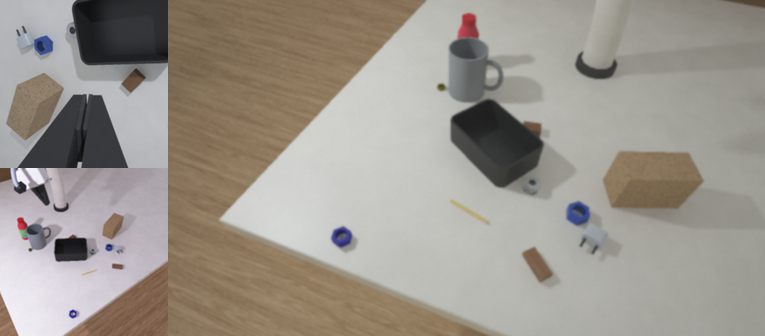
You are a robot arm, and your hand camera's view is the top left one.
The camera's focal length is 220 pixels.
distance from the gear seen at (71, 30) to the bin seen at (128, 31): 10 centimetres
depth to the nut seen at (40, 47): 46 centimetres
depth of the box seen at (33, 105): 42 centimetres
